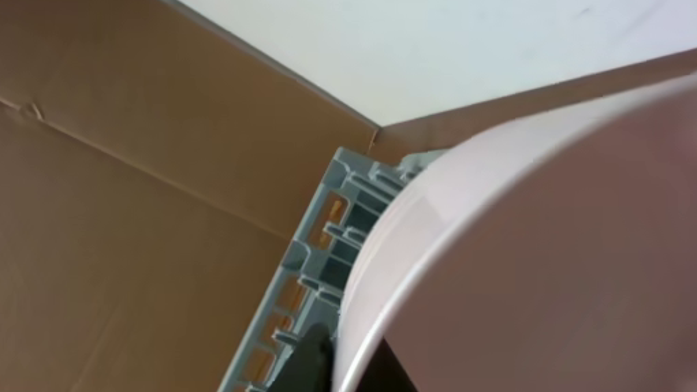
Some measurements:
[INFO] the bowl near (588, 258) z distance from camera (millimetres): 121
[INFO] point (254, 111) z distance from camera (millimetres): 639
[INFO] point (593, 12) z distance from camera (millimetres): 279
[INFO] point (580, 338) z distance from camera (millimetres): 126
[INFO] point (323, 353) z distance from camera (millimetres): 79
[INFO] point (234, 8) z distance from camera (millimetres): 542
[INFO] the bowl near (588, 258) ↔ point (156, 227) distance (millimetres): 580
